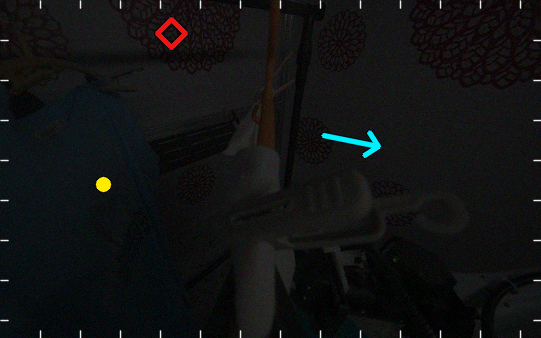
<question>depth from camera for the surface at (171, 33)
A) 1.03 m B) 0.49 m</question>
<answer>B)</answer>
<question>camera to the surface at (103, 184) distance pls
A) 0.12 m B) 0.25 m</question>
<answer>B)</answer>
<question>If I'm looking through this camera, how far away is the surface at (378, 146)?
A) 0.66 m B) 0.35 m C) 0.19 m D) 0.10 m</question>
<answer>A)</answer>
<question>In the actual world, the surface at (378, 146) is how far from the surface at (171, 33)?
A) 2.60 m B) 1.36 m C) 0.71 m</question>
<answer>C)</answer>
